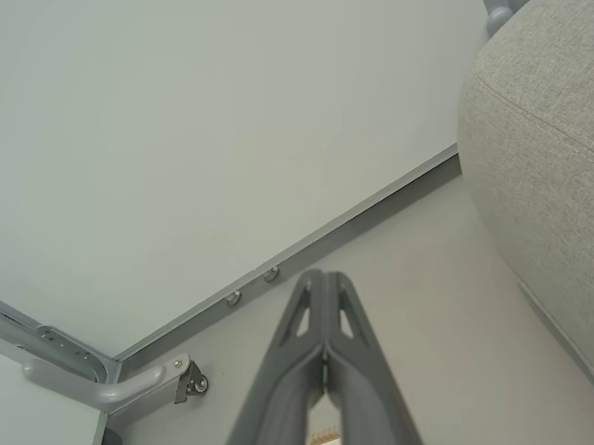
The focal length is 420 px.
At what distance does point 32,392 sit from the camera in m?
0.69

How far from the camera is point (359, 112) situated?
2.138 ft

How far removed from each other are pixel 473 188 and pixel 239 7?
378 millimetres

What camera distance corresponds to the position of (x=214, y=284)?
81.5 centimetres

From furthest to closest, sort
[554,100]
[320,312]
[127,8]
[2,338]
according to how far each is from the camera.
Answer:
1. [2,338]
2. [127,8]
3. [554,100]
4. [320,312]

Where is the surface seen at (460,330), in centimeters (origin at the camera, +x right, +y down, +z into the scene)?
(22.2, 14.8, 55.5)

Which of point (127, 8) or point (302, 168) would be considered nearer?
point (127, 8)

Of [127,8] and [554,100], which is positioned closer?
[554,100]

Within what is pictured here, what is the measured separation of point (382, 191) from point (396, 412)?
0.69 metres

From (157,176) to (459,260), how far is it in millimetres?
488

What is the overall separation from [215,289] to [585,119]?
69.7 cm

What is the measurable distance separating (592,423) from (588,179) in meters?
0.32

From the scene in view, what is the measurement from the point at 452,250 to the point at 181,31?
1.644 ft

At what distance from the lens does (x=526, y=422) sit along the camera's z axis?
1.423 ft

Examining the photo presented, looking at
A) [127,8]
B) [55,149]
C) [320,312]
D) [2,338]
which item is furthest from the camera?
[2,338]

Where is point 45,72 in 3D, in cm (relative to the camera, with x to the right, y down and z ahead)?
(-33.1, -19.8, 56.6)

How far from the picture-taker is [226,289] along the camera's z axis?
0.83 m

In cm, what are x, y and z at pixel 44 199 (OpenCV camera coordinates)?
(-39.9, -3.6, 67.0)

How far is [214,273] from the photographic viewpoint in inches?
31.50

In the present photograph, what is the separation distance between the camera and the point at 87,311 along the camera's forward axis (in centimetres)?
81.2

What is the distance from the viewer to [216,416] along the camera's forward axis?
71.8 centimetres

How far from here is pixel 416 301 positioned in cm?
62.8
